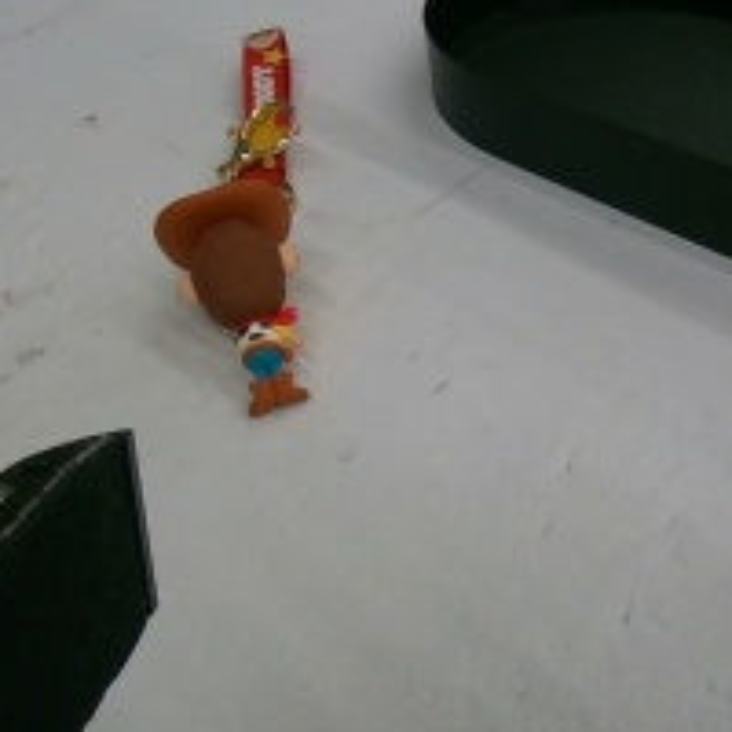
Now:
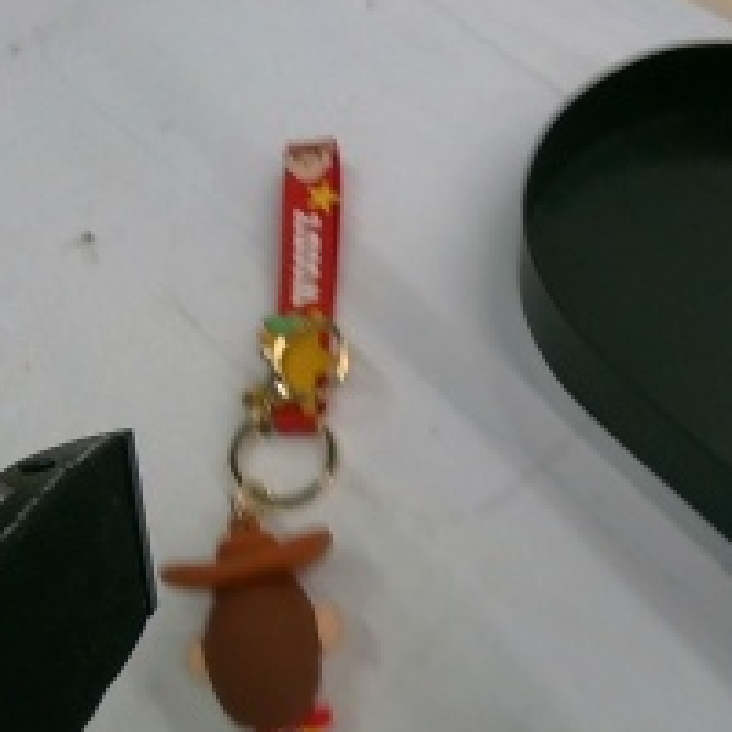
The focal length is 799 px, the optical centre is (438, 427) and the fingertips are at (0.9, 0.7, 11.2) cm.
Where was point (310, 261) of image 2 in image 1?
[267, 94]
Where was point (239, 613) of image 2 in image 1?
[216, 238]
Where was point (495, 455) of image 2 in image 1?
[421, 186]
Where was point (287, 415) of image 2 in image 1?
[253, 171]
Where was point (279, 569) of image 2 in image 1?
[247, 210]
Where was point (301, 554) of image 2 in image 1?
[264, 201]
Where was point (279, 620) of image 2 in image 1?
[248, 244]
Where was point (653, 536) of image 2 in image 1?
[550, 212]
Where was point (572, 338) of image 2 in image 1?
[474, 79]
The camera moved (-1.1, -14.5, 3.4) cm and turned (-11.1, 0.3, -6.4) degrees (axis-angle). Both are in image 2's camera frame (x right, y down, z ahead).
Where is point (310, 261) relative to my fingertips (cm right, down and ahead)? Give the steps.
In image 1: (267, 94)
Lens distortion: small
With the camera's turn undone = (267, 94) rotated by (11.1, -0.3, 6.4) degrees = (295, -127)
Disparity in y = -127 - 261 = -388 px
Pixels from centre = -127 - 427 = -554 px
Depth = (focal length · move down - pixels from centre · move ahead) / disparity = (799 · (-14.5) - (-554) · 3.4) / (-388) = (-11585.5 - (-1883.6)) / (-388) = -9701.9 / (-388) = 25.0 cm
Right of the camera = (x - centre x) · depth / focal length = (310 - 438) · 25.0 / 799 = -4.0 cm
Down from the camera = (y - centre y) · depth / focal length = (261 - 427) · 25.0 / 799 = -5.2 cm
From the fingertips = (right, down, depth) - fingertips = (-4.0, -5.2, 25.0) - (0.9, 0.7, 11.2) = (-4.9, -5.9, 13.8) cm
Between the fingers? no
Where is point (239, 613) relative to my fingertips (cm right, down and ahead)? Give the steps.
In image 1: (216, 238)
Lens distortion: small
With the camera's turn undone = (216, 238) rotated by (11.1, -0.3, 6.4) degrees = (229, 38)
Disparity in y = 38 - 613 = -575 px
Pixels from centre = 38 - 427 = -389 px
Depth = (focal length · move down - pixels from centre · move ahead) / disparity = (799 · (-14.5) - (-389) · 3.4) / (-575) = (-11585.5 - (-1322.6)) / (-575) = -10262.9 / (-575) = 17.8 cm
Right of the camera = (x - centre x) · depth / focal length = (239 - 438) · 17.8 / 799 = -4.4 cm
Down from the camera = (y - centre y) · depth / focal length = (613 - 427) · 17.8 / 799 = 4.1 cm
From the fingertips = (right, down, depth) - fingertips = (-4.4, 4.1, 17.8) - (0.9, 0.7, 11.2) = (-5.3, 3.4, 6.6) cm
Between the fingers? no
